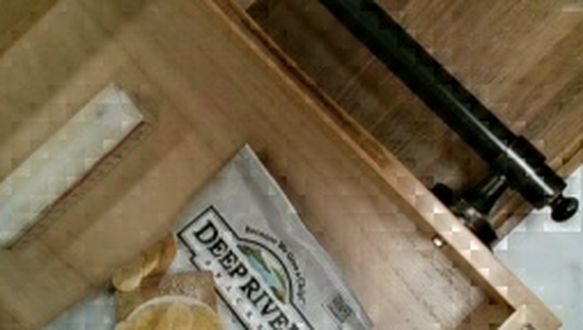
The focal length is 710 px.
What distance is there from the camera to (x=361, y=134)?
35.9 centimetres

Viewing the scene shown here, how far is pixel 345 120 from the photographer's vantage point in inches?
14.26

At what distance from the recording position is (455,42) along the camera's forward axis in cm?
45.4

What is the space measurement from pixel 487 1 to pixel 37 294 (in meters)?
0.342

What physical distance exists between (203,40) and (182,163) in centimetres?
8.1

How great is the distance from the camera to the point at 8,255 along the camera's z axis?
45.8cm

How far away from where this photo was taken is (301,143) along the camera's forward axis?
1.467 feet

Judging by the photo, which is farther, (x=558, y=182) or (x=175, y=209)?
(x=175, y=209)

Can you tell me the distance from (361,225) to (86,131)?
175mm

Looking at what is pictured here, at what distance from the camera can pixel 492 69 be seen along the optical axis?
44.9 cm

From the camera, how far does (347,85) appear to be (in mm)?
460

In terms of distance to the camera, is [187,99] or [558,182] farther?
[187,99]

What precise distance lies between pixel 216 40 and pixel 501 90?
0.185m

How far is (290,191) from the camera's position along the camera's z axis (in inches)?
17.48

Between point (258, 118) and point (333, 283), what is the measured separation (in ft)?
0.378

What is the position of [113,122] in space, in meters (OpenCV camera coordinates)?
(-0.105, -0.025, 0.426)

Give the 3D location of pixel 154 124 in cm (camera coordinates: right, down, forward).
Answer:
(-8.7, -2.6, 45.7)

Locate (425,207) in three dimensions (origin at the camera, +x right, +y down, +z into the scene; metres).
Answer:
(0.068, 0.021, 0.353)

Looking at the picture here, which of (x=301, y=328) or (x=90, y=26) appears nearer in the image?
(x=301, y=328)

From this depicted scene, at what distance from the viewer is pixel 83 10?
473 mm
